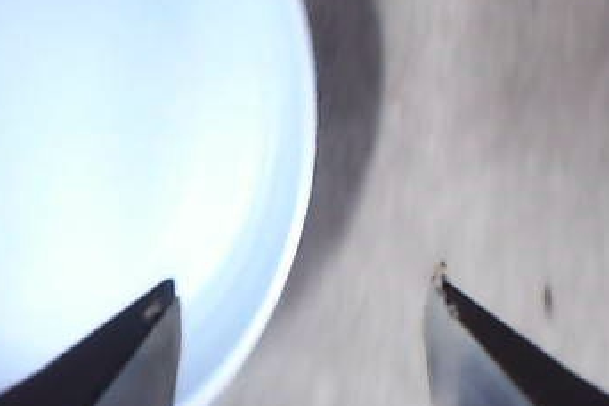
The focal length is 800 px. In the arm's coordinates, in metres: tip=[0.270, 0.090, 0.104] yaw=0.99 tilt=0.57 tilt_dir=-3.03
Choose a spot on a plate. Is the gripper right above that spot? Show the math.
Plate: pixel (34, 72)
Spot straight below the gripper: (442, 278)
Gap right in the picture ≈ -0.132 m
Gap up in the picture ≈ 0.061 m
Picture right, in the arm's axes = (cos(yaw), sin(yaw)) = (cos(0.99), sin(0.99)) = (0.549, 0.836)
Picture up, in the arm's axes = (-sin(yaw), cos(yaw)) = (-0.836, 0.549)
Move = gap right × picture right + gap up × picture up = -0.132 × (0.549, 0.836) + 0.061 × (-0.836, 0.549) = (-0.123, -0.077) m
Target = tip + move = (0.270, 0.090) + (-0.123, -0.077) = (0.147, 0.013) m
Distance to move = √((-0.123)² + (-0.077)²) = 0.145 m
Lined up (within 0.02 m)? 0.145 ≥ 0.02, so no
